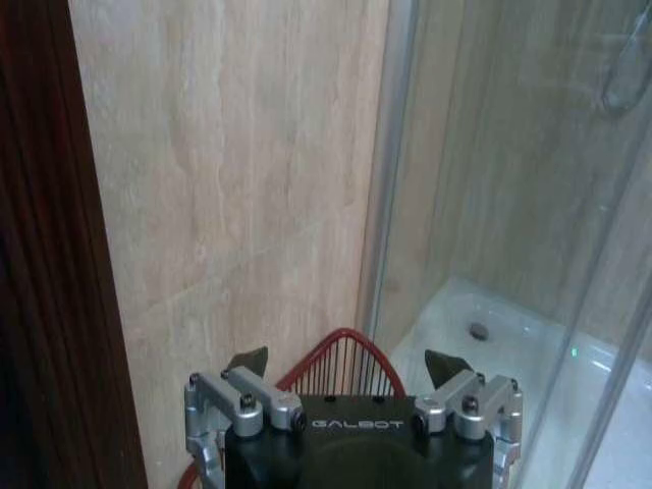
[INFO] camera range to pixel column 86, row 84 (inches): 10
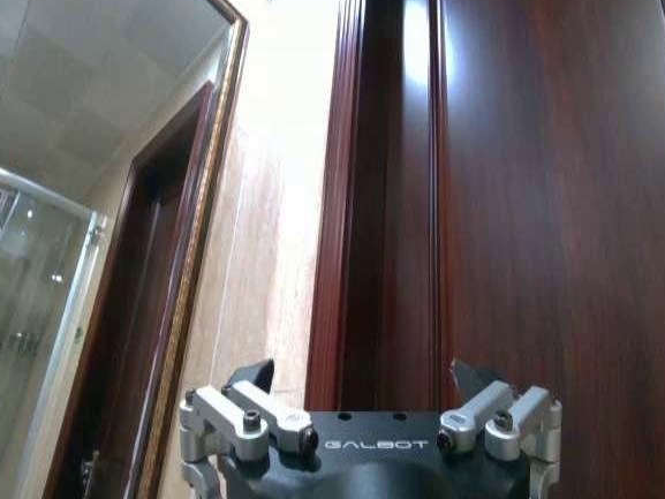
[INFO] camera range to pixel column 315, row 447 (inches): 5
